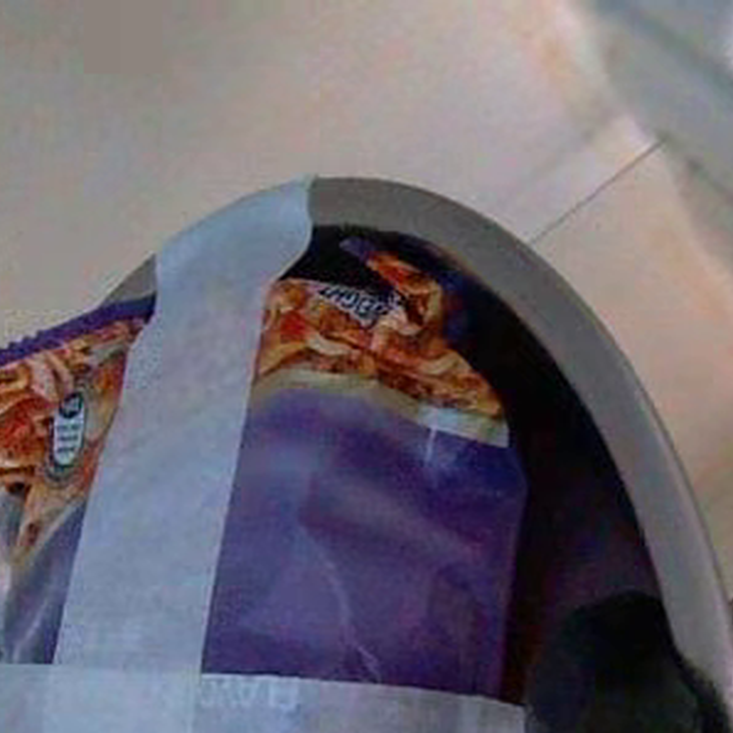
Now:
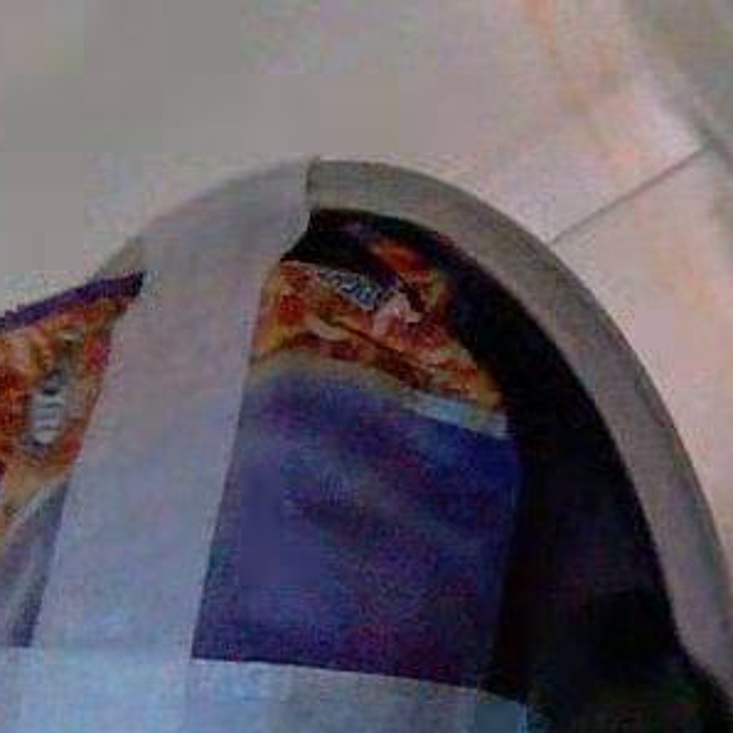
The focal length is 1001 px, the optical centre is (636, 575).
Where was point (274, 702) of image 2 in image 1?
moved
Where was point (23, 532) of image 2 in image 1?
moved
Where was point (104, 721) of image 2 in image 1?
moved
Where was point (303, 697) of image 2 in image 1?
moved
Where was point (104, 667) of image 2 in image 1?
moved
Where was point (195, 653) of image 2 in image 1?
moved
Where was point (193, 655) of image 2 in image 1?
moved
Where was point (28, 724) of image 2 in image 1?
moved
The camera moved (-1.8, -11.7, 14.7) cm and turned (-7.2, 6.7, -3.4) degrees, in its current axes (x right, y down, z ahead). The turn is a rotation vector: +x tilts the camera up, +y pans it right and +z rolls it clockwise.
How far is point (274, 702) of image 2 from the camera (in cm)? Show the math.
Match in image 1: it moved, so can't triangulate
Depth ≈ 9.8 cm
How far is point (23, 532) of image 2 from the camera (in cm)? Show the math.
Match in image 1: it moved, so can't triangulate
Depth ≈ 11.3 cm
